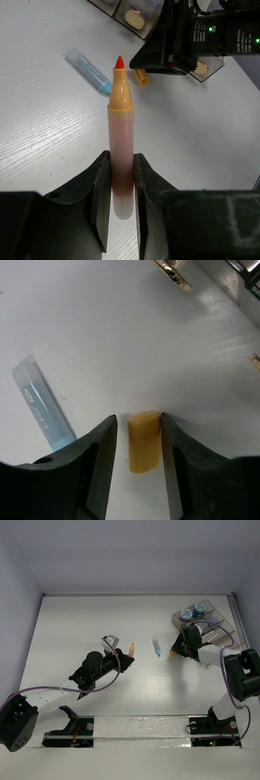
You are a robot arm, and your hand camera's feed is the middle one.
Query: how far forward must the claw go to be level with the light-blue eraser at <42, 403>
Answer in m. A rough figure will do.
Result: Roughly 0.03 m
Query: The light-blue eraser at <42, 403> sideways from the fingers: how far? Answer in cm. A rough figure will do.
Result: Left: 8 cm
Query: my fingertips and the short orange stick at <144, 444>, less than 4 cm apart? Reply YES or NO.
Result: YES
